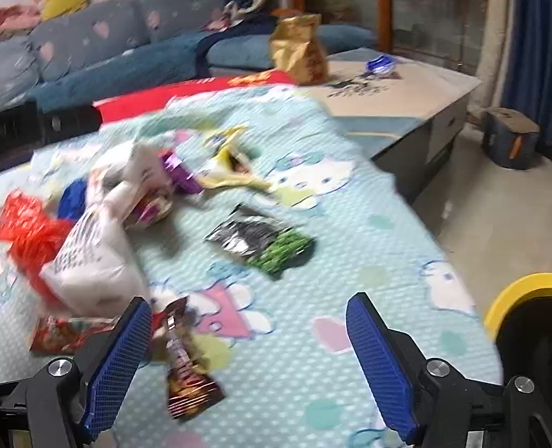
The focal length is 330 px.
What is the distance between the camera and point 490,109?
144.2 cm

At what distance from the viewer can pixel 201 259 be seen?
25.3 centimetres

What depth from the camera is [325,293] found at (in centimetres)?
22.3

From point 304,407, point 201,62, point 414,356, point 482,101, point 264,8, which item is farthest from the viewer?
point 264,8

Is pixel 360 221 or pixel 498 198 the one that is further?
pixel 498 198

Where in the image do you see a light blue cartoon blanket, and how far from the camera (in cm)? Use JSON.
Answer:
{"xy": [298, 416], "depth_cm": 15.8}

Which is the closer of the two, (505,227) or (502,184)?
(505,227)

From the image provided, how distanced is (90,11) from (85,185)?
2691 millimetres

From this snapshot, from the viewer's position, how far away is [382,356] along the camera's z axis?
0.08 meters

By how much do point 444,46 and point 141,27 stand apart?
239.6cm

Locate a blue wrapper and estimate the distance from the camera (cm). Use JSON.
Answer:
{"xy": [381, 66], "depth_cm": 111.3}

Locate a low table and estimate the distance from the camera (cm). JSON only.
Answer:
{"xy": [421, 97], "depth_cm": 97.7}

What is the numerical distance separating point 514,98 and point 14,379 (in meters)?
2.19

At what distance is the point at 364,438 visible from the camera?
0.481ft

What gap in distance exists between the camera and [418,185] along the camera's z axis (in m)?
1.16

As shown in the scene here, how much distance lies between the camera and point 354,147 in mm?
384

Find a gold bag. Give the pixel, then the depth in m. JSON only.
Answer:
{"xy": [298, 49], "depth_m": 0.963}

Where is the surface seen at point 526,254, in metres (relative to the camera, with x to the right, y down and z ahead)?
(0.956, 0.114, 0.973)

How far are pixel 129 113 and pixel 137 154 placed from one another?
13.72 inches

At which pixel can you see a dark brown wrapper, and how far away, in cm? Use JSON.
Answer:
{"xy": [186, 374], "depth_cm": 16.8}

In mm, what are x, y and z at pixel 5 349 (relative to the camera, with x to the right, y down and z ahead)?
(-207, 100, 177)

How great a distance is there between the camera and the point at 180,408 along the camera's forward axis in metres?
0.15
